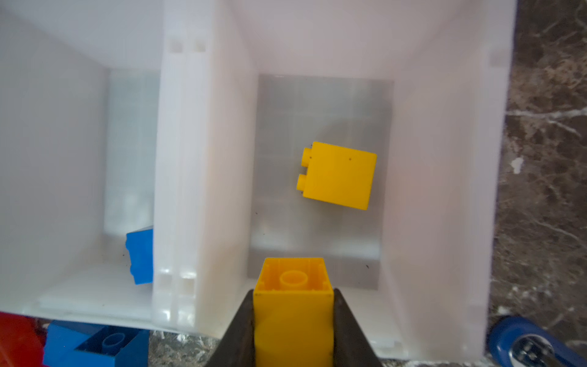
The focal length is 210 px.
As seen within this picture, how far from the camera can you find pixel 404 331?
113mm

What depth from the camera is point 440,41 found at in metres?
0.10

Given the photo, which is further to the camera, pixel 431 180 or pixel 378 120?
pixel 378 120

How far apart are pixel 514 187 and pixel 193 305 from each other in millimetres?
216

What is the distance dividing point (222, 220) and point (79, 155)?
12.9 cm

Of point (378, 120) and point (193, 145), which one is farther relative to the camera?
point (378, 120)

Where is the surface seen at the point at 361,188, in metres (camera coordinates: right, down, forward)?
(0.040, 0.003, 0.121)

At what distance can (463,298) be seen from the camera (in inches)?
3.05

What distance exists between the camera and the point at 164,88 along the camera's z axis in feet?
0.27

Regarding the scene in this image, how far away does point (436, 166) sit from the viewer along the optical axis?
9.5 cm

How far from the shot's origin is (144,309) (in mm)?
122

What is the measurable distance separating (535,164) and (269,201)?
19.4 cm

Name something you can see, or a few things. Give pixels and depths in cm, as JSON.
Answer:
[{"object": "square yellow plastic brick", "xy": [293, 279], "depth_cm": 9.2}]

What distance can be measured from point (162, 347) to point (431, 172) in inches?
8.99

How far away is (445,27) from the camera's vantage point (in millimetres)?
93

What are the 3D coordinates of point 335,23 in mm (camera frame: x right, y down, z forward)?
(20, -70, 96)

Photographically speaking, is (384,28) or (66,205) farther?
(66,205)

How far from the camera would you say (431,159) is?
9.8cm
